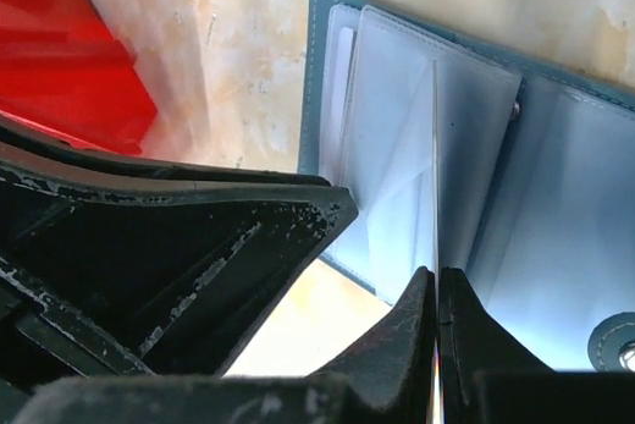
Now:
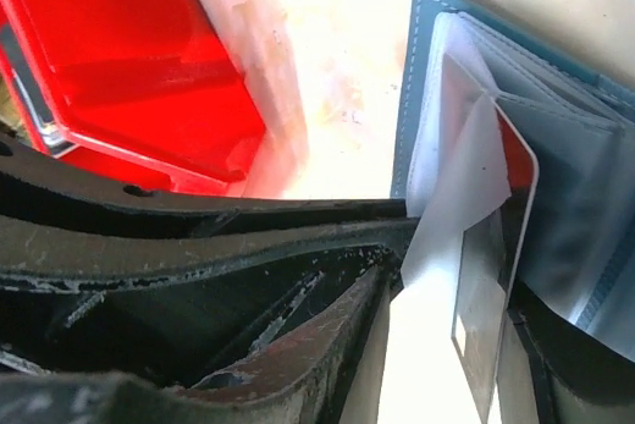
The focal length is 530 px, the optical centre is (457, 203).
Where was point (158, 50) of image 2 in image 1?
[42, 26]
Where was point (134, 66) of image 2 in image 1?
[17, 37]
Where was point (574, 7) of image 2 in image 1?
out of view
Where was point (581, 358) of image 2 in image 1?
on the gripper
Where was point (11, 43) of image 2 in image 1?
out of view
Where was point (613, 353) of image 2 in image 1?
on the gripper
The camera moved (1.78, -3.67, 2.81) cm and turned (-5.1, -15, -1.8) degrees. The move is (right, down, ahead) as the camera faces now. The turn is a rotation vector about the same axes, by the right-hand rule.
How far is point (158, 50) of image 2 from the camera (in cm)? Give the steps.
In image 1: (42, 26)
Lens distortion: too large to triangulate
Estimated depth ≈ 23.3 cm
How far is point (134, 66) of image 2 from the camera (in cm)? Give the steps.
In image 1: (17, 37)
Lens distortion: too large to triangulate
Estimated depth ≈ 22.2 cm
